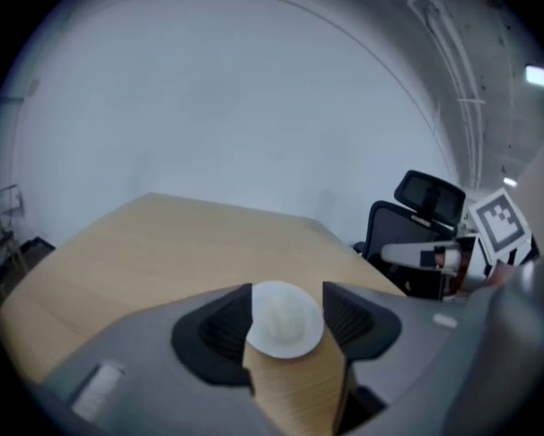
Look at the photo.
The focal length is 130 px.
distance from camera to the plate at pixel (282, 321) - 0.205 m
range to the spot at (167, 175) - 0.564 m
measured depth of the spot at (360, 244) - 0.986 m
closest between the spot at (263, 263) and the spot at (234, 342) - The spot at (234, 342)
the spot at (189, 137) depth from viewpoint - 0.532 m
